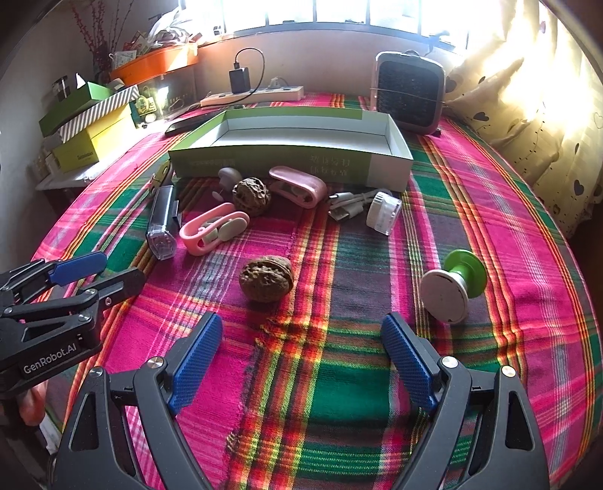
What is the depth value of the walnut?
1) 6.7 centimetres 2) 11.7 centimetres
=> 2
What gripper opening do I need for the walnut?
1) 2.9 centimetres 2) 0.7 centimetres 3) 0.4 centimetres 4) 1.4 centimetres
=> 1
